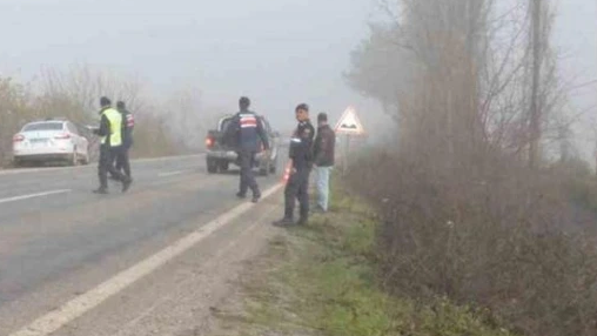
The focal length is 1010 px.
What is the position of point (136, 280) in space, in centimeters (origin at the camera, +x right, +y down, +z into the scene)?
(-135, 94, 855)

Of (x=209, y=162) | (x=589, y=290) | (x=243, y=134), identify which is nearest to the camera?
(x=589, y=290)

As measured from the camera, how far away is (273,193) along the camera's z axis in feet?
68.0

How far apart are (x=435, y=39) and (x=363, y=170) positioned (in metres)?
4.24

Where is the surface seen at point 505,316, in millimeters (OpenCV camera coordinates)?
(1860, 1332, 9054)

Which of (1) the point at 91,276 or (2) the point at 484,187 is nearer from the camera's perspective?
(1) the point at 91,276

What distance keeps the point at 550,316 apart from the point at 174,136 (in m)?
57.7

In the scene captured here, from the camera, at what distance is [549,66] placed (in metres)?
29.3

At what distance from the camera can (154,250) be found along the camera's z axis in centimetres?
1054

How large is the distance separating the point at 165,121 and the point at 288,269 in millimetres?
54133

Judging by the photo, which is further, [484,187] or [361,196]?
[361,196]

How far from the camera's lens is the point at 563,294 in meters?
9.87

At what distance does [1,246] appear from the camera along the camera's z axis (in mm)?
10046

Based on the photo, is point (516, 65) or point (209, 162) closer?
point (516, 65)

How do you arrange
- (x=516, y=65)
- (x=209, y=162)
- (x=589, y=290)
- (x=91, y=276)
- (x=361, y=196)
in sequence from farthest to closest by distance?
(x=209, y=162)
(x=516, y=65)
(x=361, y=196)
(x=589, y=290)
(x=91, y=276)

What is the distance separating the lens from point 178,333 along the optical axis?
6.57 metres

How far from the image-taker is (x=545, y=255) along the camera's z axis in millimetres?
11027

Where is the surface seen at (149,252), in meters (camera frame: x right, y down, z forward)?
(-1.51, 0.86, 10.44)

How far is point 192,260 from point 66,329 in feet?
12.3

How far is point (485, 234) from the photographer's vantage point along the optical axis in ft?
37.6

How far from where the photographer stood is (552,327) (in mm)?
9375

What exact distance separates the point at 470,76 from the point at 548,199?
4470mm

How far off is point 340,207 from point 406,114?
13.0 m
